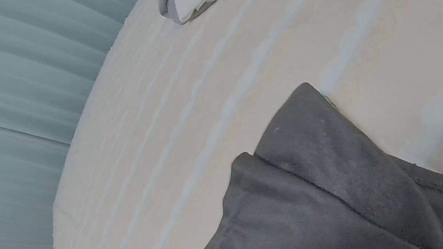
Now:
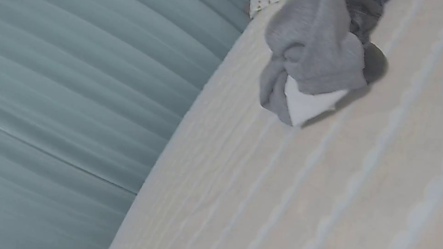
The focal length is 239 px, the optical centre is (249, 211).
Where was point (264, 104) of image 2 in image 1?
[164, 13]
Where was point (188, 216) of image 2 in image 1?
[108, 136]
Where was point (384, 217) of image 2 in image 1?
[239, 62]
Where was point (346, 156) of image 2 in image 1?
[217, 30]
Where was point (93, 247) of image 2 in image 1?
[41, 209]
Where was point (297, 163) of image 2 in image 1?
[184, 51]
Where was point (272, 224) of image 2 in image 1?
[163, 107]
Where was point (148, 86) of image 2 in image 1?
[71, 30]
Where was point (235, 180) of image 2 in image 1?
[141, 86]
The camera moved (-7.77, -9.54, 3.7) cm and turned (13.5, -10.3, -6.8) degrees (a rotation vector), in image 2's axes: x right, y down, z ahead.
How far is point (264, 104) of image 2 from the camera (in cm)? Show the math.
Match in image 1: (164, 13)
Lens distortion: too large to triangulate
Depth by eye ≈ 42.4 cm
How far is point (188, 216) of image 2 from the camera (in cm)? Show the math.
Match in image 1: (108, 136)
Lens distortion: too large to triangulate
Depth by eye ≈ 55.1 cm
